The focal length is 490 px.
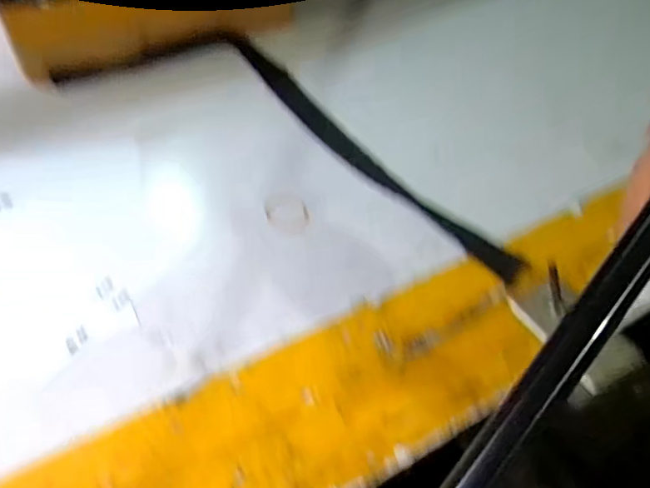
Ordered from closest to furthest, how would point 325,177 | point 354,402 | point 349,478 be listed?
point 349,478
point 354,402
point 325,177

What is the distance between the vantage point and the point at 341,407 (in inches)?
13.39

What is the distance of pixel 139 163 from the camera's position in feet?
1.588

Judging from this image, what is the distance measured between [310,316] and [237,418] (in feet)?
0.308

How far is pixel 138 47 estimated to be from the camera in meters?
0.557

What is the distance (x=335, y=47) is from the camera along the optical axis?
63.4cm

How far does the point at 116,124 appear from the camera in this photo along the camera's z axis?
1.697 ft

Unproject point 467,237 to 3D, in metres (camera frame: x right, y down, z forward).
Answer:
(0.124, -0.006, 0.444)

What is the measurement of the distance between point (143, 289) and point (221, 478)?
16.0cm

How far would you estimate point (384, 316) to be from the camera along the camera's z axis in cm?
39.3

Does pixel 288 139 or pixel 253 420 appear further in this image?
pixel 288 139

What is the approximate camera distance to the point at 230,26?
23.97 inches

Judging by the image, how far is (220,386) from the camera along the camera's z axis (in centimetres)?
34.2

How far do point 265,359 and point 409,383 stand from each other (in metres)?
0.105

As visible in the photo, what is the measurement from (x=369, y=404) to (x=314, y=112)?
1.078ft

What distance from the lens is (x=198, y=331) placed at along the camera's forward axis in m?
0.367

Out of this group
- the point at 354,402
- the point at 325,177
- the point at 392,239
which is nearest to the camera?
the point at 354,402

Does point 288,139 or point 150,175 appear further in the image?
point 288,139

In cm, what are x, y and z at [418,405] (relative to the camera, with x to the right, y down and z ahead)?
(6.4, 11.1, 34.6)

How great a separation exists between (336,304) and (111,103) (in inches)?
13.91

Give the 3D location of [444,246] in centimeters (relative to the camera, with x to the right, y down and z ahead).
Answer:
(10.3, 0.2, 43.7)

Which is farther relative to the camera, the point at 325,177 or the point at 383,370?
the point at 325,177

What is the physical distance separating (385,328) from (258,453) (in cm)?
13.3
